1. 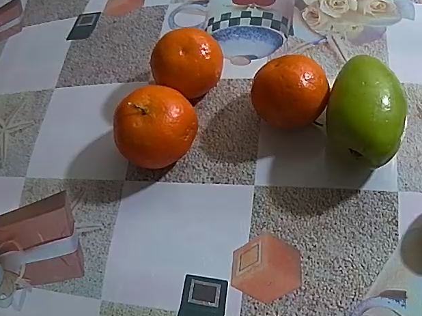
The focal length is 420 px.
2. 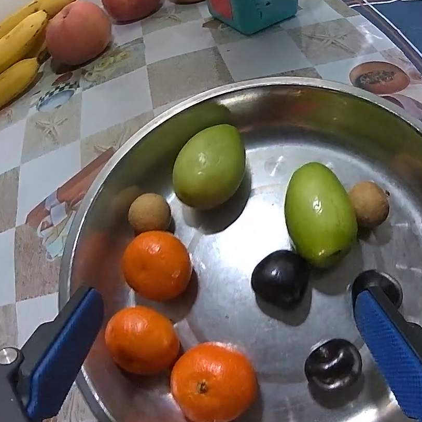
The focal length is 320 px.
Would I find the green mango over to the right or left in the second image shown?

right

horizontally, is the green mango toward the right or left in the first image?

right

